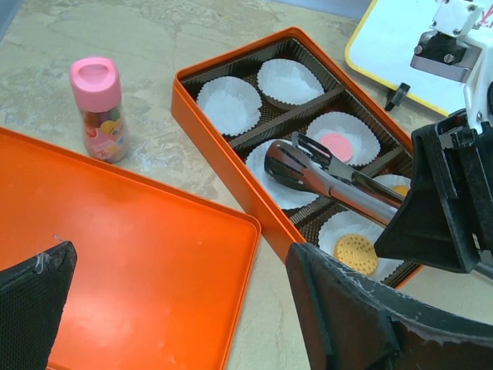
Operator: In the camera image, which side of the pink-capped bottle located at (95, 86), right or left, is the one farther from the gripper?
Robot: left
Operator: Suppose the round orange cookie located at (355, 252) is pushed on its left side, camera view. Does it slide toward the orange lid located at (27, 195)?
Robot: no
Operator: Assuming x increases rightward, does the round orange cookie located at (355, 252) have a smaller x-coordinate than the image's centre pixel?
Robot: no
Operator: If the photo were cut vertically halfway between the pink cookie located at (343, 148) and the pink-capped bottle located at (95, 86), would the pink cookie located at (343, 148) be on the right or left piece?
Robot: right
Operator: In standard image coordinates, where y grows downward, which of the round orange cookie located at (355, 252) or the pink-capped bottle located at (95, 86) has the larger y value?
Robot: the round orange cookie
Operator: Viewing this image upside down (turned, not mirrored), which side of the orange lid is the pink cookie located at (343, 148) on, right or left?
Robot: left
